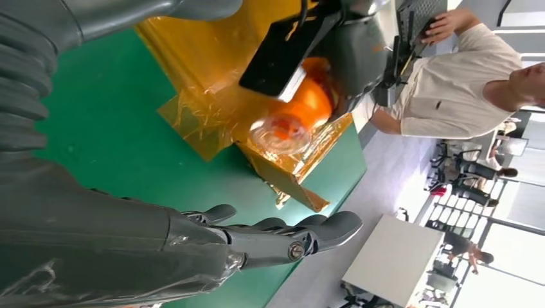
Q: Give me the depth of point 229,34. In inches, please. Number only.
A: 15.6
Q: How far is point 200,81 from point 229,34 (inches)? Number only.
A: 3.1
Q: distance camera point 200,81
In inches, please. Number only.
A: 15.0
Q: What's the z-distance of point 232,33 from the camera (inches)? Number only.
A: 15.6
